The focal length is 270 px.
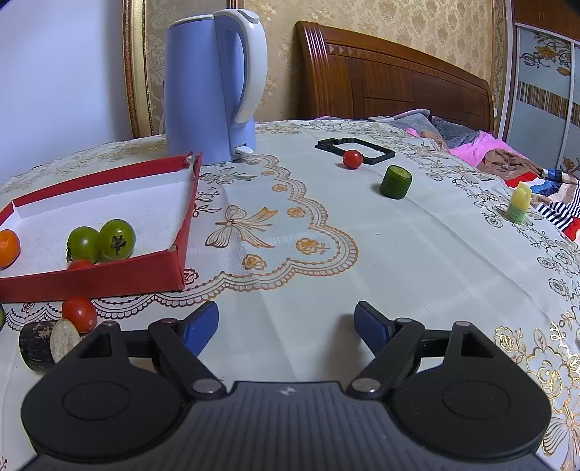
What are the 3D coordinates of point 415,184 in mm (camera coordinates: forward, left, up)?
(329, -172, 76)

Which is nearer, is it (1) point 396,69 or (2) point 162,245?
(2) point 162,245

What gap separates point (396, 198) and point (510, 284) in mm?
162

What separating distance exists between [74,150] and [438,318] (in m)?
1.111

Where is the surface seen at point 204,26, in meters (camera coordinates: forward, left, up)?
(0.268, 0.111, 0.289)

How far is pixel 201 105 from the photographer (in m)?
0.327

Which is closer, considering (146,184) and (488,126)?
(146,184)

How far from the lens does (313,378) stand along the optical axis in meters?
0.127

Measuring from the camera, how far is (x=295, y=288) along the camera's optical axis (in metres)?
0.182

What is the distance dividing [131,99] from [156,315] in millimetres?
827

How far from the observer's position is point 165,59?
309 millimetres

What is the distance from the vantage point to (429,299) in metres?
0.169

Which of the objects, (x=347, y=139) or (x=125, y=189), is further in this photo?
(x=347, y=139)

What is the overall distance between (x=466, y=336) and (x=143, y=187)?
1.123 feet

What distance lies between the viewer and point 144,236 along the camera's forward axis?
22.5 cm

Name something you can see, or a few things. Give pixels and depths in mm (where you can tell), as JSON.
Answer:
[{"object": "small yellow bottle", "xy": [519, 205]}, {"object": "tray", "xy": [108, 277], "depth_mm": 152}, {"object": "red tomato", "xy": [352, 159], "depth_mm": 354}, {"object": "blue kettle", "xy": [214, 86], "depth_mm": 317}]

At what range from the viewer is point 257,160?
384 millimetres

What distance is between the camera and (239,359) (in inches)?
5.36
